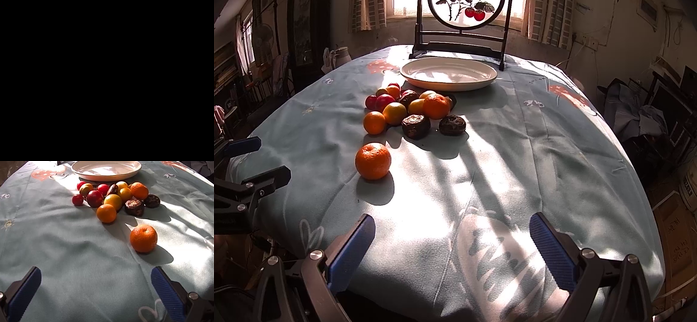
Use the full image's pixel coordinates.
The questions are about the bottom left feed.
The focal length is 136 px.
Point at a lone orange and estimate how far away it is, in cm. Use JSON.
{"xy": [143, 238], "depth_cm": 19.5}
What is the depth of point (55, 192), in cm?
37.8
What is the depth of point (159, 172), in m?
0.450
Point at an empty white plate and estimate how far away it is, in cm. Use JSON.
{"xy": [106, 168], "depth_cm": 48.9}
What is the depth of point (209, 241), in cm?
20.2
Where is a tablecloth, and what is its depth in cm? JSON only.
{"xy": [51, 242], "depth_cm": 24.2}
